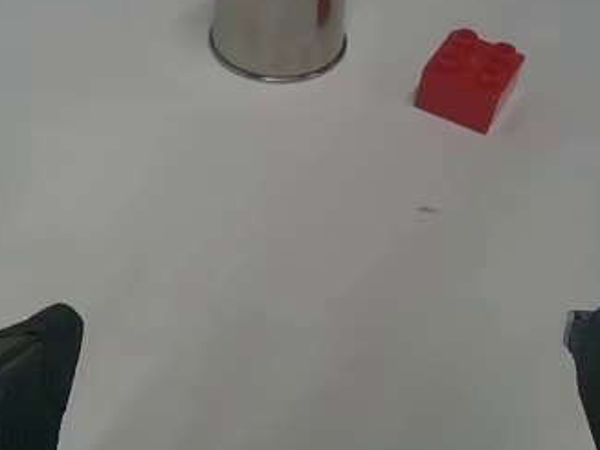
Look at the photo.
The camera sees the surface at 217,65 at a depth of 308 millimeters.
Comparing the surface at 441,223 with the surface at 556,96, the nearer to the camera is the surface at 441,223.
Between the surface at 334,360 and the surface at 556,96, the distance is 162 millimeters.
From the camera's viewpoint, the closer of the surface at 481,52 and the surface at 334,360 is the surface at 334,360.
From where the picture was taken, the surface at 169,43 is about 316 millimeters away.
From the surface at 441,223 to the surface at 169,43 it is 144 millimeters.
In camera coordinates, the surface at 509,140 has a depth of 287 millimeters.
